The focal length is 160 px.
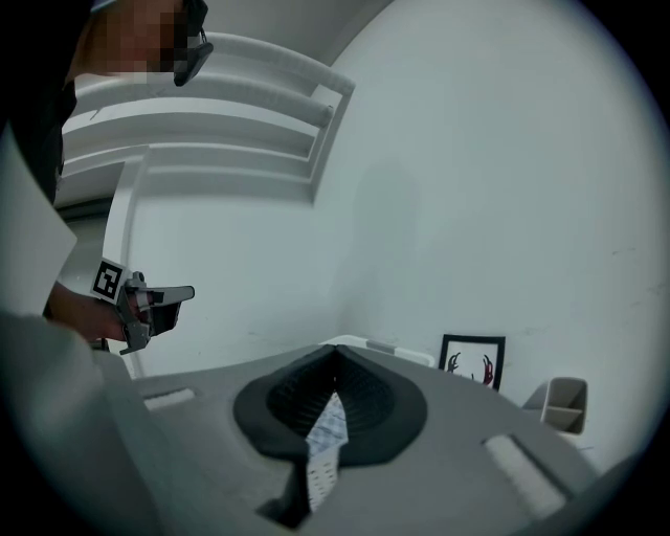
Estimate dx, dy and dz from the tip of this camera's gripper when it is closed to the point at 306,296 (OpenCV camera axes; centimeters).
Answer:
(-15.1, 10.1, 69.4)

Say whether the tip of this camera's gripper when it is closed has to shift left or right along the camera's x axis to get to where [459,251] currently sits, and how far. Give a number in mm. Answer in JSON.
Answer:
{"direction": "right", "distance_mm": 304}

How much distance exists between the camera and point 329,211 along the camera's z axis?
2.545 feet

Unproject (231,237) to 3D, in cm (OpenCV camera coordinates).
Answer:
(-48.2, -13.8, 64.4)

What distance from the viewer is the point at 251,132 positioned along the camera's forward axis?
0.696 metres

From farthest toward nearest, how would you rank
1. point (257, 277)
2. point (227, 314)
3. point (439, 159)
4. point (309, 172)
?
point (309, 172), point (257, 277), point (227, 314), point (439, 159)

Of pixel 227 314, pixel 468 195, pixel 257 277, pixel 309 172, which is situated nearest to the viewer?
pixel 468 195

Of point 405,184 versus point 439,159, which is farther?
point 405,184

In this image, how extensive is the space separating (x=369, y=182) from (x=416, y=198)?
21.2 centimetres

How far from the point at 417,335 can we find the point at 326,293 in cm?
52.0

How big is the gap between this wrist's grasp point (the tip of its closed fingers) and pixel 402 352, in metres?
0.237

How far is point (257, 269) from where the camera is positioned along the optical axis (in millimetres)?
688

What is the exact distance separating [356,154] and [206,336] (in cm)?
98.8

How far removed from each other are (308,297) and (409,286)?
52.3 cm

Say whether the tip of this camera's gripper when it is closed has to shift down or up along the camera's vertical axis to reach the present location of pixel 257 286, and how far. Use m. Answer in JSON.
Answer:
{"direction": "down", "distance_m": 0.035}

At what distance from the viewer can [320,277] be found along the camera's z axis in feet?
2.853

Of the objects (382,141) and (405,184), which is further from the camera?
(382,141)

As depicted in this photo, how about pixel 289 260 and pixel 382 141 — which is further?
pixel 289 260

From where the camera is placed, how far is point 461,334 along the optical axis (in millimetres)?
323

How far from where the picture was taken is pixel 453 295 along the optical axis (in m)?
0.343

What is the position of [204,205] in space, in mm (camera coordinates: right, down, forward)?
(-617, -287, 585)

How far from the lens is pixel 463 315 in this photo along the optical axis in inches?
12.68

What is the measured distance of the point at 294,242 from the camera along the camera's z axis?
81.8 centimetres

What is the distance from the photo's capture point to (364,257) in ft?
1.955

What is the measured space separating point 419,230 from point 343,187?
1.356 feet

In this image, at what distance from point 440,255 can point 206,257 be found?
2.806 ft

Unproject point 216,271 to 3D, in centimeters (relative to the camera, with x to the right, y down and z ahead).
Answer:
(-51.9, 2.0, 58.5)
